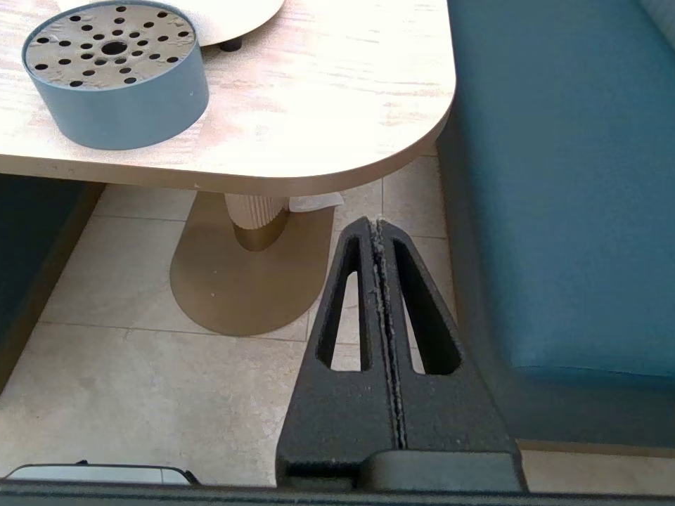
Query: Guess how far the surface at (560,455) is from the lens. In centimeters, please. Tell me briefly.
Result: Along the camera's viewing axis, the surface at (560,455) is 88.0 centimeters out.
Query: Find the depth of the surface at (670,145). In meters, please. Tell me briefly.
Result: Relative to the camera, the surface at (670,145) sits at a depth of 0.806 meters.
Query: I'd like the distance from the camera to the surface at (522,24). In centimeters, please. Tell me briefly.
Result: The surface at (522,24) sits 104.0 centimeters from the camera.
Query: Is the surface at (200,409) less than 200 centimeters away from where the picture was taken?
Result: yes
